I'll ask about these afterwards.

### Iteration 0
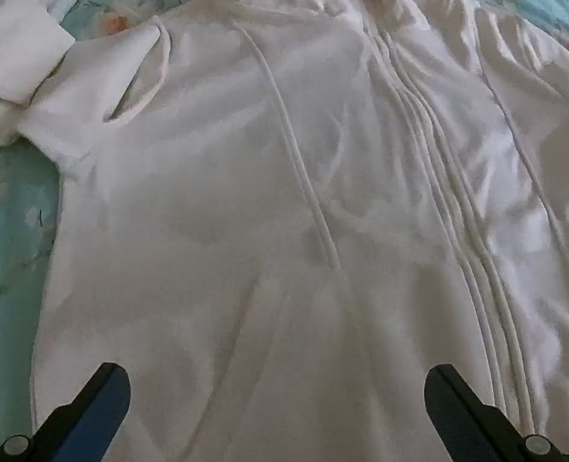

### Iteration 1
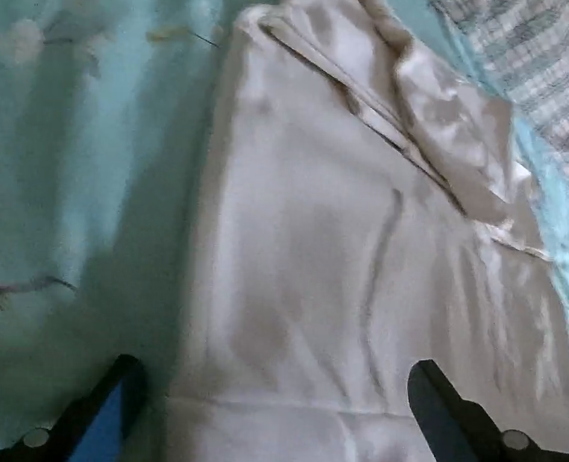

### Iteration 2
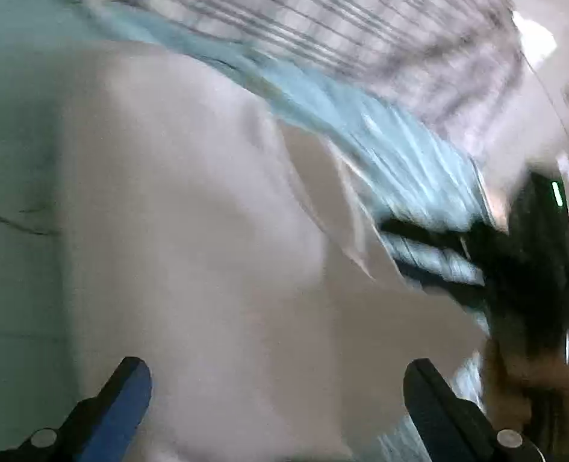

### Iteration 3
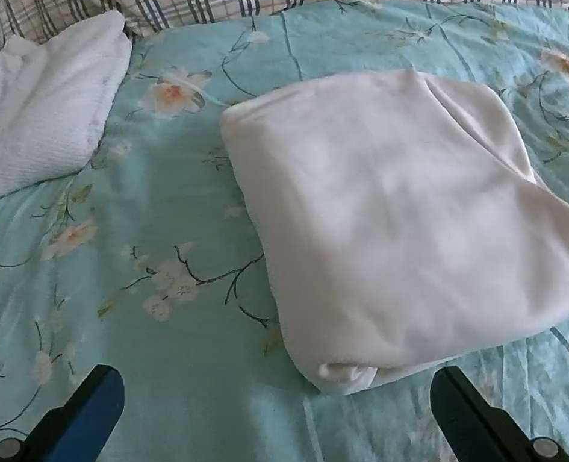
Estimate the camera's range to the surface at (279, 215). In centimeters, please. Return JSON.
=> {"estimate_cm": 23.3}
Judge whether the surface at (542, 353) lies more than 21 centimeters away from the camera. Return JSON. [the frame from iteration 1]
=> {"estimate": true}
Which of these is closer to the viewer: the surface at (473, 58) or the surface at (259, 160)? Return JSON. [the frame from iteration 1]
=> {"estimate": "surface at (259, 160)"}
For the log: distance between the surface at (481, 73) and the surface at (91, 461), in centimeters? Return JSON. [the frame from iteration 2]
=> {"estimate_cm": 84.2}
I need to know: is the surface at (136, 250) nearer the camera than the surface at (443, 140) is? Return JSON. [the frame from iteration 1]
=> {"estimate": true}
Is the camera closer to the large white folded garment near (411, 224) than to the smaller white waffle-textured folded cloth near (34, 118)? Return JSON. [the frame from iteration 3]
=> {"estimate": true}
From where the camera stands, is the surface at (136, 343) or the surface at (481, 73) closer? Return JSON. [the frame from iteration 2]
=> {"estimate": "surface at (136, 343)"}
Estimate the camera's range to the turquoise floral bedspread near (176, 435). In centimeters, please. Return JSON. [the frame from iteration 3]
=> {"estimate_cm": 19.4}
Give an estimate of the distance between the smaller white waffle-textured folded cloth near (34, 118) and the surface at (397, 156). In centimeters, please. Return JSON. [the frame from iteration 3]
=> {"estimate_cm": 41.2}
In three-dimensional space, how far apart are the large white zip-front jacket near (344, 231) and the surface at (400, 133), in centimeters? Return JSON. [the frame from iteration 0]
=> {"estimate_cm": 10.1}
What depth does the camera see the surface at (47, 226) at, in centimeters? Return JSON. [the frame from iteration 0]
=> {"estimate_cm": 22.0}
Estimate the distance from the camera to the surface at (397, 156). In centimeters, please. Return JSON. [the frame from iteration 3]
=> {"estimate_cm": 24.6}
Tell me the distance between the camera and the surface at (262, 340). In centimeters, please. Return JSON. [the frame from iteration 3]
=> {"estimate_cm": 23.0}
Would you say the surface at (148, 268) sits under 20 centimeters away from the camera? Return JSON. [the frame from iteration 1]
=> {"estimate": true}
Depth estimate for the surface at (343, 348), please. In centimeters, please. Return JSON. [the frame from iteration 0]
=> {"estimate_cm": 18.0}
